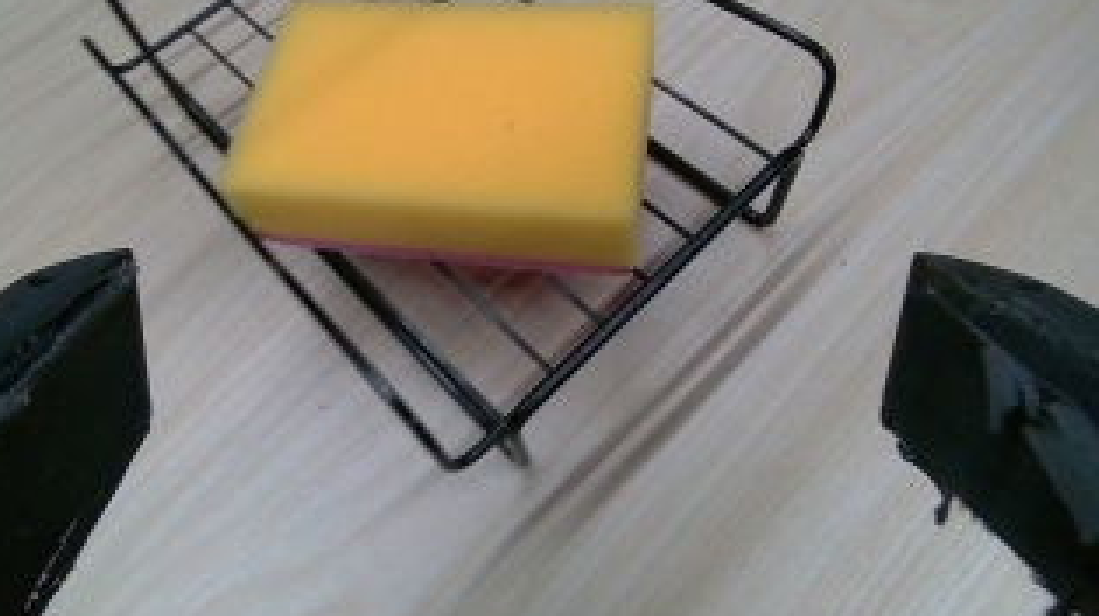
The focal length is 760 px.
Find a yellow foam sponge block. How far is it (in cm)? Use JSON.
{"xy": [442, 138], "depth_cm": 19.8}
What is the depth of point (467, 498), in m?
0.211
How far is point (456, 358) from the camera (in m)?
0.233
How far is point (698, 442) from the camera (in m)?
0.208
